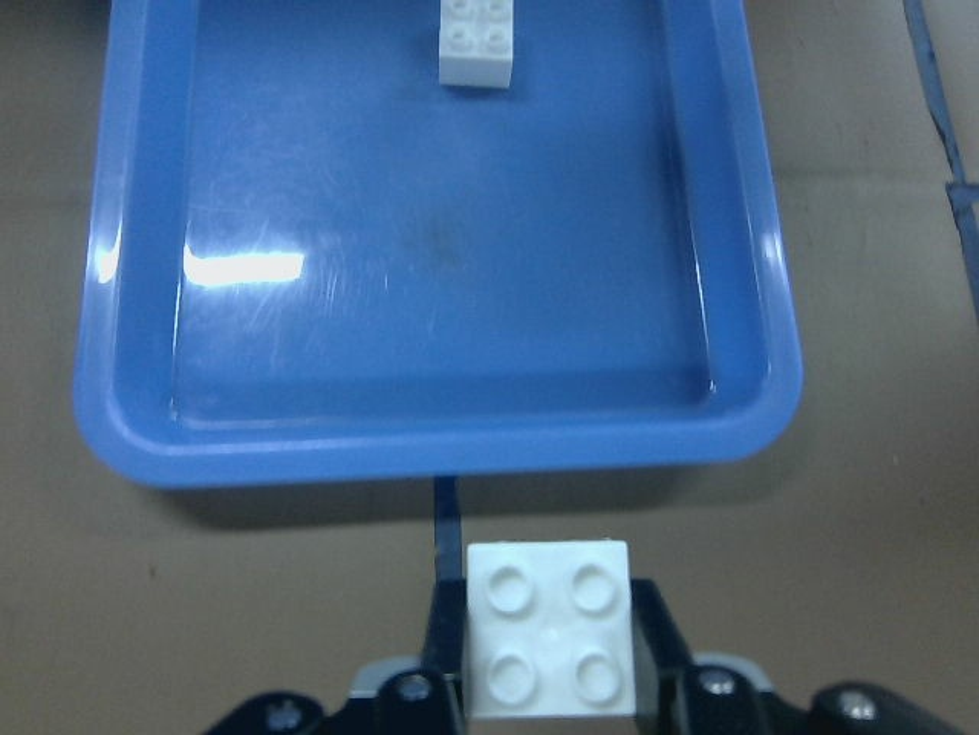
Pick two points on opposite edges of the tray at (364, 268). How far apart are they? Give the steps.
True size ≈ 26.0 cm
Opposite edges: (91, 243), (780, 243)
Size in the image = 780 - 91 = 689 px
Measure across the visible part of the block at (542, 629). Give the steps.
True size ≈ 3.1 cm
Opposite edges: (467, 630), (631, 628)
Size in the image = √((631 - 467)² + (630 - 628)²) = 164 px
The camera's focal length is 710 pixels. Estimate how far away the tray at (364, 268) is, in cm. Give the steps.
Depth = focal length · true size / size in the image = 710 · 26.0 / 689 = 26.8 cm
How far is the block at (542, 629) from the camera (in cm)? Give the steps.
Depth = focal length · true size / size in the image = 710 · 3.1 / 164 = 13.4 cm
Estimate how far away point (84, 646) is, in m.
0.25
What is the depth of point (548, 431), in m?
0.25
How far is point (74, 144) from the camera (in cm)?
30.6
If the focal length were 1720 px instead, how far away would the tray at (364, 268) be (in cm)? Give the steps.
Depth = focal length · true size / size in the image = 1720 · 26.0 / 689 = 64.9 cm
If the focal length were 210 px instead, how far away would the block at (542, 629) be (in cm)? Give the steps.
Depth = focal length · true size / size in the image = 210 · 3.1 / 164 = 4.0 cm
